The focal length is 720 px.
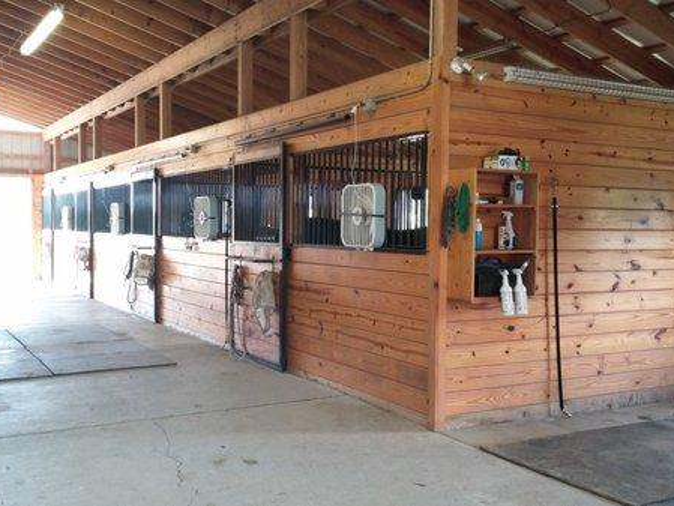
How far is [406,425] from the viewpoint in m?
4.35

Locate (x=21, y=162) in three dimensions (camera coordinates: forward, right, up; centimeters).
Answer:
(1527, -668, 191)

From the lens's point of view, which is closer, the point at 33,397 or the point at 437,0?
the point at 437,0

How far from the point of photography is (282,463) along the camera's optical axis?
3670 mm

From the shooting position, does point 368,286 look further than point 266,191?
No

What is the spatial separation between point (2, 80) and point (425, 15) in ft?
28.4

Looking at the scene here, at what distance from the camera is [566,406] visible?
4.69 metres

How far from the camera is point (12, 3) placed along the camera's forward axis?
8.07 meters

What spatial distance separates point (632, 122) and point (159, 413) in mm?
3719

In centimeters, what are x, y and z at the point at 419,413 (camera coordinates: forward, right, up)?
(439, 50, -98)

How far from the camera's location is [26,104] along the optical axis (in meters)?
13.1

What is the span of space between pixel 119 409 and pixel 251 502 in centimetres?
187

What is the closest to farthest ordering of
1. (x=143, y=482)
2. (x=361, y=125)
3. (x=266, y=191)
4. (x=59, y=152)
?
(x=143, y=482)
(x=361, y=125)
(x=266, y=191)
(x=59, y=152)

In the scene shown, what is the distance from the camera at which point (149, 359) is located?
20.9 ft

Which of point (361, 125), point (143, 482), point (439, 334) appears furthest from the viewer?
point (361, 125)

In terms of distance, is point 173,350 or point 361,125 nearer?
point 361,125

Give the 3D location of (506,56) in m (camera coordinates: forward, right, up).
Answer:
(6.52, 1.54, 1.78)

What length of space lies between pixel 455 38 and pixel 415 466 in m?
2.45

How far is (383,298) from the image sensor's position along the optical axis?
15.6 ft

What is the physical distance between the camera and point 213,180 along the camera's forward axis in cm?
743

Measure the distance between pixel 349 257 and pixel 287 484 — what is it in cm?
206

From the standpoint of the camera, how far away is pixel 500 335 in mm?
4448

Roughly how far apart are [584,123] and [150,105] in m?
8.98
